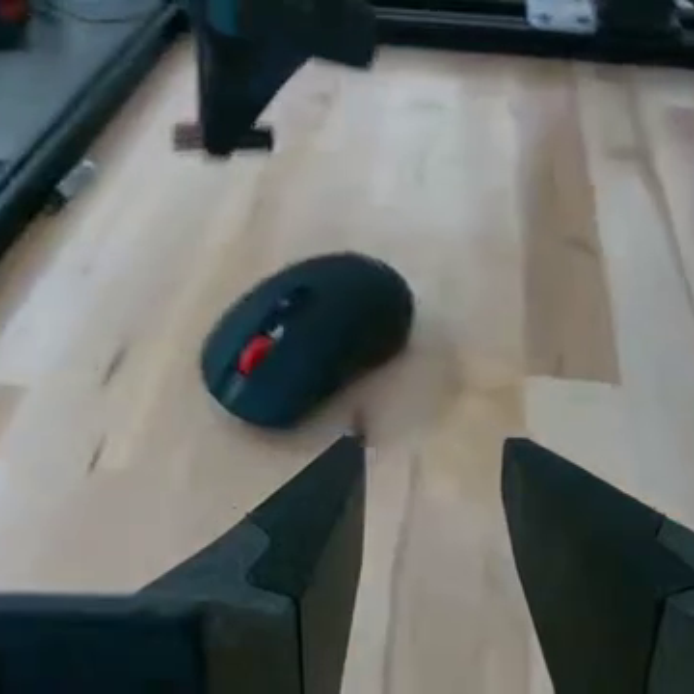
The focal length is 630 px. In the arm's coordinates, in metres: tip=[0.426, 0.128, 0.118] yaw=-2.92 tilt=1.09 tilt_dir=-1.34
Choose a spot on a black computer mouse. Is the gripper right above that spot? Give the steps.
Black computer mouse: pixel (313, 328)
Going straight down, the gripper lands at: (416, 673)
Error right in the picture ≈ -0.039 m
Error up in the picture ≈ 0.122 m
Picture right, in the arm's axes = (cos(yaw), sin(yaw)) = (cos(-2.92), sin(-2.92)) = (-0.976, -0.220)
Picture up, in the arm's axes = (-sin(yaw), cos(yaw)) = (0.220, -0.976)
Move = error right * picture right + error up * picture up = -0.039 * (-0.976, -0.220) + 0.122 * (0.220, -0.976) = (0.065, -0.110) m
New position = tip + move = (0.426, 0.128) + (0.065, -0.110) = (0.491, 0.018) m
Length of the move = sqrt(0.065^2 + (-0.110)^2) = 0.128 m
Lined up (within 0.02 m)? 0.128 >= 0.02, so no
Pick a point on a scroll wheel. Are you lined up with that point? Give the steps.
Scroll wheel: pixel (263, 344)
Going straight down, the gripper lands at: (416, 673)
Error right in the picture ≈ -0.059 m
Error up in the picture ≈ 0.114 m
Picture right, in the arm's axes = (cos(yaw), sin(yaw)) = (cos(-2.92), sin(-2.92)) = (-0.976, -0.220)
Picture up, in the arm's axes = (-sin(yaw), cos(yaw)) = (0.220, -0.976)
Move = error right * picture right + error up * picture up = -0.059 * (-0.976, -0.220) + 0.114 * (0.220, -0.976) = (0.083, -0.098) m
New position = tip + move = (0.426, 0.128) + (0.083, -0.098) = (0.509, 0.030) m
Length of the move = sqrt(0.083^2 + (-0.098)^2) = 0.128 m
Lined up (within 0.02 m)? 0.128 >= 0.02, so no
